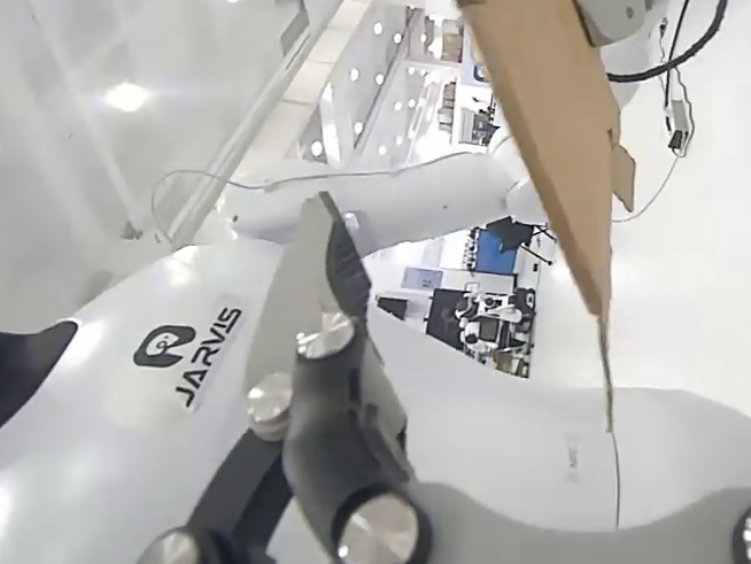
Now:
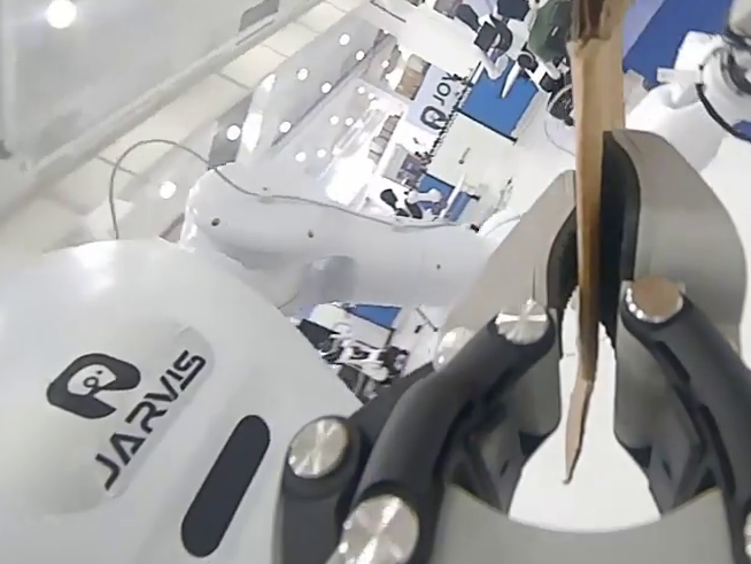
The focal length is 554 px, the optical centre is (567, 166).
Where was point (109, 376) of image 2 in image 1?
[173, 337]
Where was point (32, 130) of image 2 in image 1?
[150, 205]
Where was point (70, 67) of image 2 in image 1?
[156, 138]
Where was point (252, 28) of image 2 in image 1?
[293, 48]
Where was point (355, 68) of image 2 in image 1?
[398, 51]
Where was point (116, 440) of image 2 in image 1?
[187, 375]
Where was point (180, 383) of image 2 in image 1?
[225, 329]
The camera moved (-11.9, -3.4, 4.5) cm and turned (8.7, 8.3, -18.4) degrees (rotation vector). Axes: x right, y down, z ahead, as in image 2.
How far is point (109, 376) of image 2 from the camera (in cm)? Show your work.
In image 1: (173, 337)
Lens distortion: too large to triangulate
Depth by eye ≈ 24.3 cm
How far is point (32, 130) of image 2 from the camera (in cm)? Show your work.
In image 1: (150, 205)
Lens distortion: too large to triangulate
Depth by eye ≈ 361.9 cm
